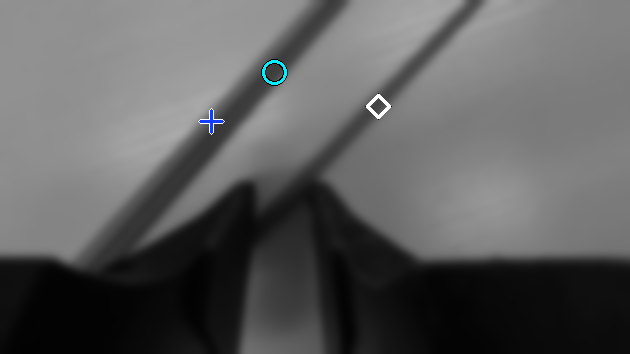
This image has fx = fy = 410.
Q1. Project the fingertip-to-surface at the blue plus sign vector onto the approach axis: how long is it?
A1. The surface at the blue plus sign is 0.7 inches ahead.

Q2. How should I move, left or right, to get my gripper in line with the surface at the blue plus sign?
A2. Hmm, left.

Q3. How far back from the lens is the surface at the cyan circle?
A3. I'd estimate 5.6 inches.

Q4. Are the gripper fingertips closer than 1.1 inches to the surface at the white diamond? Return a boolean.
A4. False

